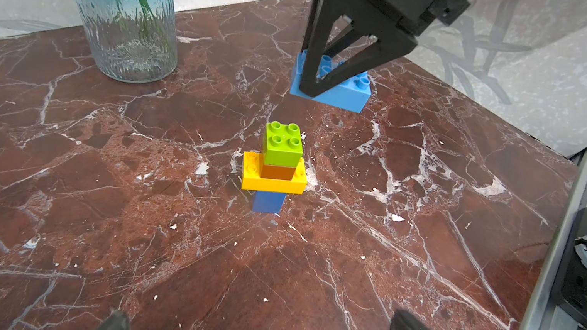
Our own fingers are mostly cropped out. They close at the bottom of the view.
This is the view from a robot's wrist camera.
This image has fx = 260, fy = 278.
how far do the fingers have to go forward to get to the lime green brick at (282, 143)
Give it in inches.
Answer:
approx. 6.1 inches
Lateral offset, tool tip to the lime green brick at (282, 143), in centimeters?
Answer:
right by 2.0 centimeters
